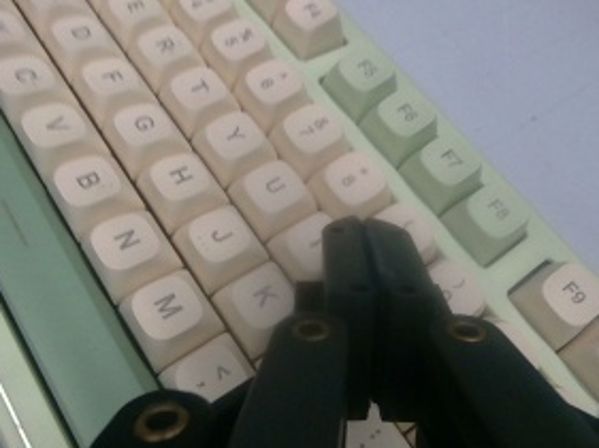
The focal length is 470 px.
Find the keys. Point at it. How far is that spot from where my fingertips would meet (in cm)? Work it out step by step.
Where the fingertips would meet: at (359, 272), depth ~ 11.2 cm
Keys: at (299, 246), depth ~ 11.3 cm
Forward = object depth - fingertip depth = 11.3 - 11.2 = 0.1 cm
Right of the fingertips ~ -1.5 cm
Down from the fingertips ~ -0.6 cm
Total distance = sqrt(forward**2 + right**2 + down**2) = sqrt(0.1**2 + (-1.5)**2 + (-0.6)**2) = 1.6 cm
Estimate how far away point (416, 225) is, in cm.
11.8
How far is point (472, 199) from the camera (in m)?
0.124
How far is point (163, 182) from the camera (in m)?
0.113
